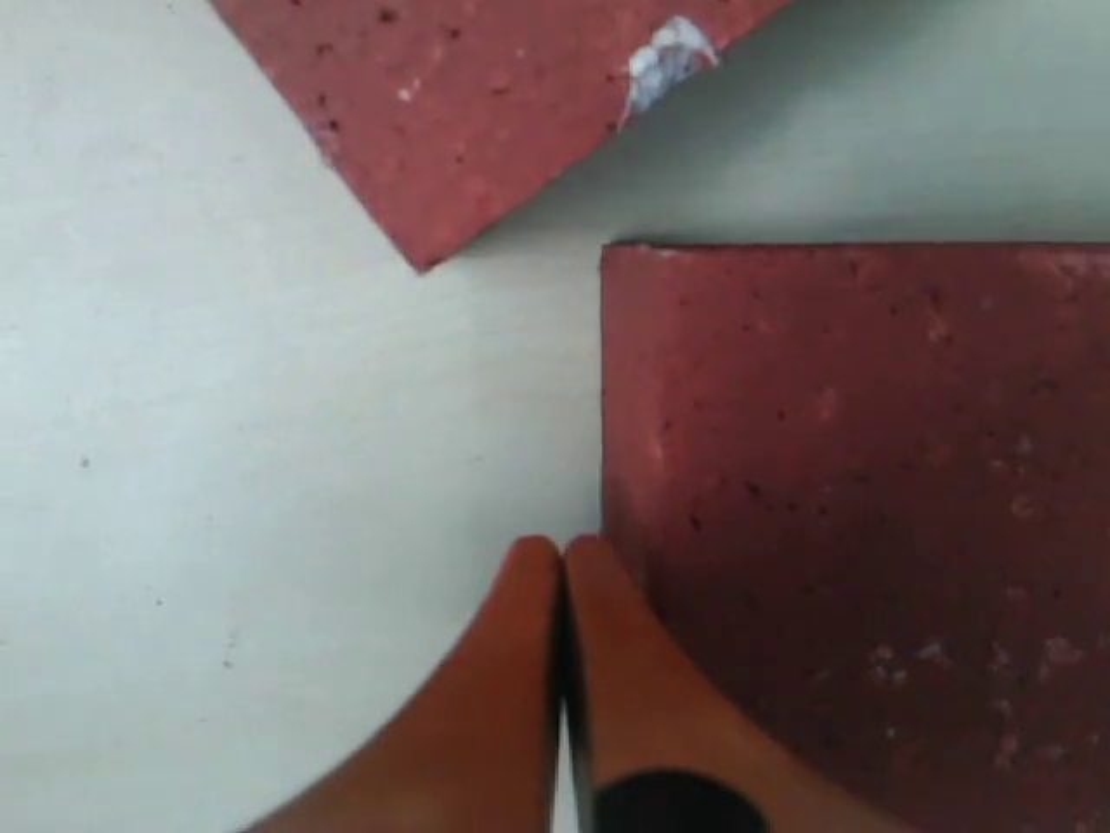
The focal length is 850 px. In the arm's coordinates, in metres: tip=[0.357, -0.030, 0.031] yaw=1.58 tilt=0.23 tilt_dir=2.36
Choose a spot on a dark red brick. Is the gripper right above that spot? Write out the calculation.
Dark red brick: at (857, 434)
Spot straight below the gripper: (526, 509)
Error right in the picture ≈ 0.035 m
Error up in the picture ≈ 0.026 m
Picture right, in the arm's axes = (cos(yaw), sin(yaw)) = (cos(1.58), sin(1.58)) = (-0.009, 1.000)
Picture up, in the arm's axes = (-sin(yaw), cos(yaw)) = (-1.000, -0.009)
Move = error right * picture right + error up * picture up = 0.035 * (-0.009, 1.000) + 0.026 * (-1.000, -0.009) = (-0.026, 0.035) m
Goal = tip + move = (0.357, -0.030) + (-0.026, 0.035) = (0.331, 0.005) m
Distance to move = sqrt((-0.026)^2 + 0.035^2) = 0.044 m
Lined up (within 0.02 m)? 0.044 >= 0.02, so no
